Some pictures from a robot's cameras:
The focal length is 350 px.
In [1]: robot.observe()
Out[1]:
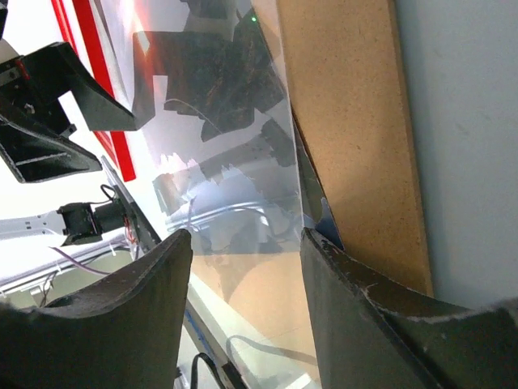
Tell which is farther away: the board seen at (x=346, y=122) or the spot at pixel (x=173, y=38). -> The spot at pixel (x=173, y=38)
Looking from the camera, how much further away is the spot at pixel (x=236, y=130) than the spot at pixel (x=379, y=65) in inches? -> 3.4 inches
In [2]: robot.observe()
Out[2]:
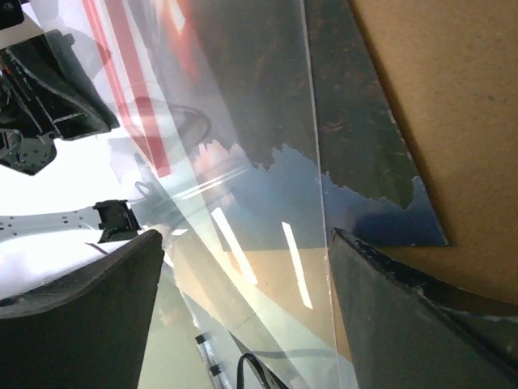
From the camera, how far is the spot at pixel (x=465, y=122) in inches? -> 3.4 inches
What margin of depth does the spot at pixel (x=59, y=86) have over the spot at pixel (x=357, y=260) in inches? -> 8.3 inches
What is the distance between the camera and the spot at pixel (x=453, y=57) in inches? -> 3.3 inches
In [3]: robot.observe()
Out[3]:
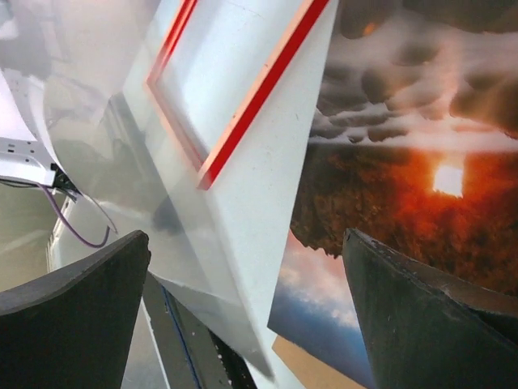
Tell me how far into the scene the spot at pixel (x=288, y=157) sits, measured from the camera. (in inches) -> 15.9 inches
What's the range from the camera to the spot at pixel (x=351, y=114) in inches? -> 13.7 inches
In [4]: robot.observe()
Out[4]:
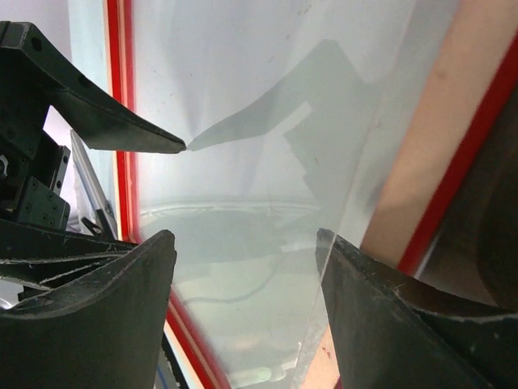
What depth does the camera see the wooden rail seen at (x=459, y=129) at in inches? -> 3.9 inches
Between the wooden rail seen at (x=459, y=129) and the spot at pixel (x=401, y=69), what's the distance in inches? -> 1.4 inches
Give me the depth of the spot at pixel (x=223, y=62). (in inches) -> 8.2 inches
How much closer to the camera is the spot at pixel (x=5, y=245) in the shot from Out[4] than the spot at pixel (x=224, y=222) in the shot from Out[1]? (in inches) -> 3.5 inches
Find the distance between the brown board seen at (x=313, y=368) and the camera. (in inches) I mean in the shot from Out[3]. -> 12.9 inches
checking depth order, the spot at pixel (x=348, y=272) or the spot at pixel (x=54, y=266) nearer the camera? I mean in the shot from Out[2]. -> The spot at pixel (x=348, y=272)
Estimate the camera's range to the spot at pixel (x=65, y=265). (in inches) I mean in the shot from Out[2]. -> 40.7 inches
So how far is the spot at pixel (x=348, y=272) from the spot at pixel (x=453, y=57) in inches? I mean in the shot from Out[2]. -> 2.9 inches
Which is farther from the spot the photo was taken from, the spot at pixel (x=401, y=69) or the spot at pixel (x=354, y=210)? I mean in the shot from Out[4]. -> The spot at pixel (x=354, y=210)
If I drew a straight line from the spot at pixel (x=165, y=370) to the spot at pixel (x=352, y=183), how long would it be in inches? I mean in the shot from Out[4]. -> 17.5 inches
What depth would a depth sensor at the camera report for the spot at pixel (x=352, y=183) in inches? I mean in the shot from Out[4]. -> 5.8 inches
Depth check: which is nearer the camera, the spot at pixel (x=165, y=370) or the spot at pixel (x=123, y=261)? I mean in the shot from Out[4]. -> The spot at pixel (x=123, y=261)
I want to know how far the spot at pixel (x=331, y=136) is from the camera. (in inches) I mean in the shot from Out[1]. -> 4.8 inches
